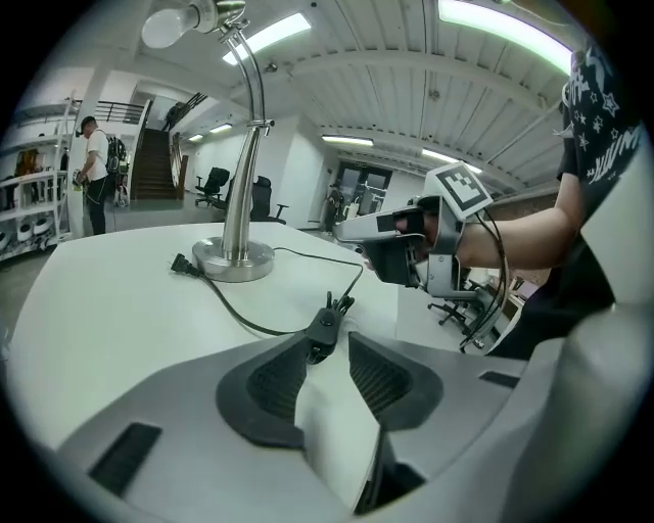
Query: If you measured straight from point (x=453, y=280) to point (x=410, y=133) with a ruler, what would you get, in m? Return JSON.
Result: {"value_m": 3.823}
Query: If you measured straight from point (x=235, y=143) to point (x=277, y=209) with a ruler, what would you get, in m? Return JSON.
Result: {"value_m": 2.178}
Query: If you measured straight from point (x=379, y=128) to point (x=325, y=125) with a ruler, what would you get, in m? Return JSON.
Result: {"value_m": 1.286}
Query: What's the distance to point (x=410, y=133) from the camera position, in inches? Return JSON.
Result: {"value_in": 95.0}
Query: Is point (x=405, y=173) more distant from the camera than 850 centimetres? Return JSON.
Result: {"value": false}
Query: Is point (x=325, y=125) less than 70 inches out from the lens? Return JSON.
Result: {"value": false}
